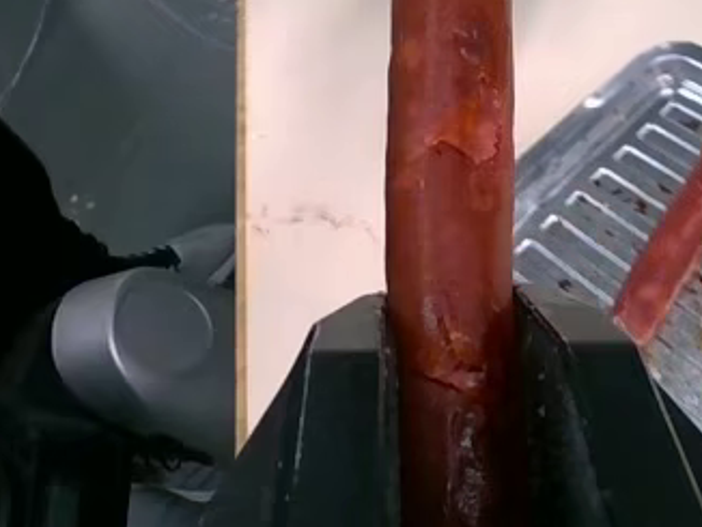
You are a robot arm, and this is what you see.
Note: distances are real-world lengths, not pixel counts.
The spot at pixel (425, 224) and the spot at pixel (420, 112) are 0.013 m apart.
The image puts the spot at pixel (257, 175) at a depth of 0.316 m.
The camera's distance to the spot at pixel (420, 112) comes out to 0.094 m.
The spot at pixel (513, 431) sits 0.085 m from the camera.
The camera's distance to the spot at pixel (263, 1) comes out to 0.370 m.
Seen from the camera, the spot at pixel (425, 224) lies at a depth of 0.090 m.
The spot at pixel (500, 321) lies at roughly 0.088 m from the camera.
